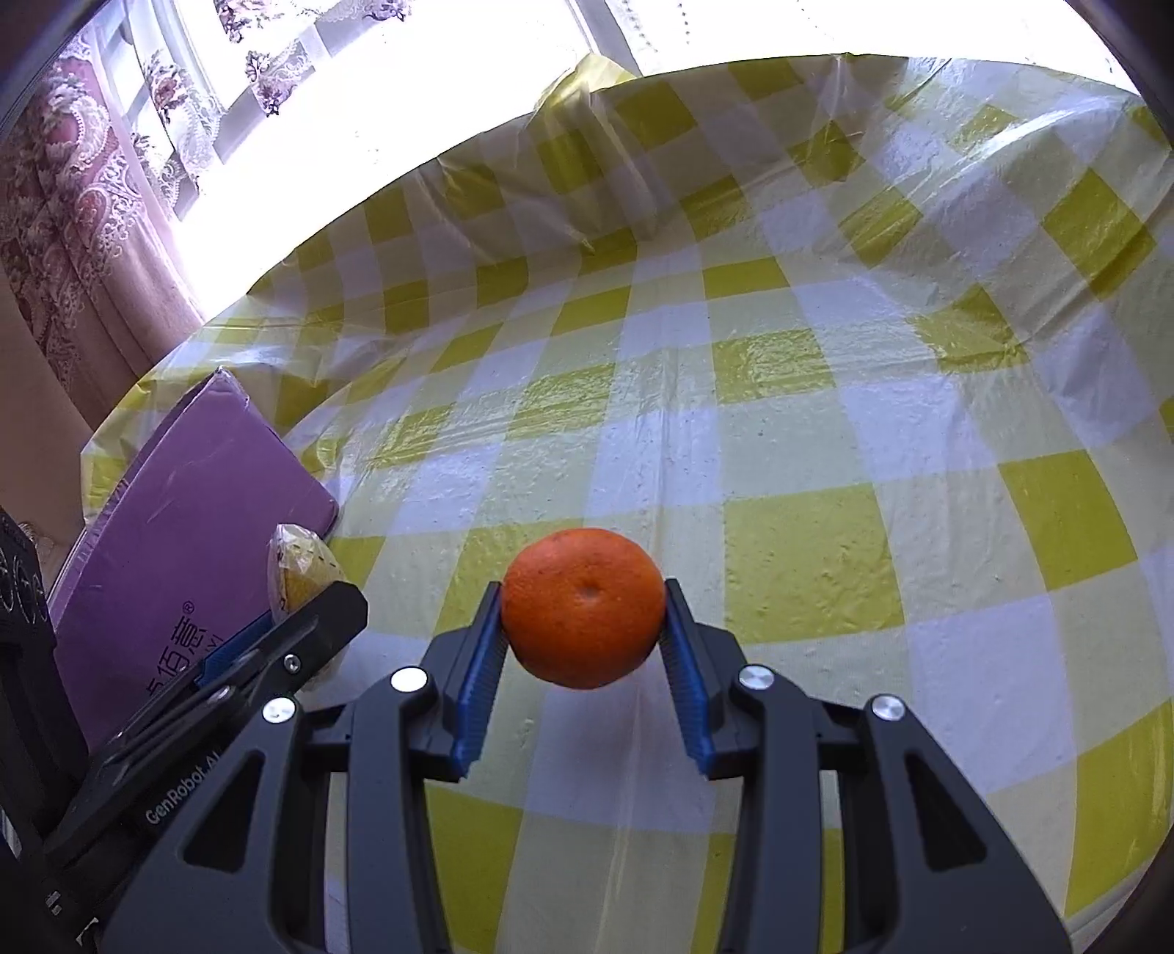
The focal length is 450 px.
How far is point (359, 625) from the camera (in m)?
0.13
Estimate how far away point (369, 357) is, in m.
0.44
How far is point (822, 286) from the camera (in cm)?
23.8
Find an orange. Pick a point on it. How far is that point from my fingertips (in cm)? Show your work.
Where the fingertips would meet: pixel (589, 608), depth ~ 12.9 cm
Orange: pixel (580, 594), depth ~ 10.0 cm
Ahead = object depth - fingertip depth = 10.0 - 12.9 = -2.9 cm
Right of the fingertips ~ -0.2 cm
Down from the fingertips ~ -1.1 cm
Straight-line distance = sqrt(ahead**2 + right**2 + down**2) = sqrt((-2.9)**2 + (-0.2)**2 + (-1.1)**2) = 3.1 cm
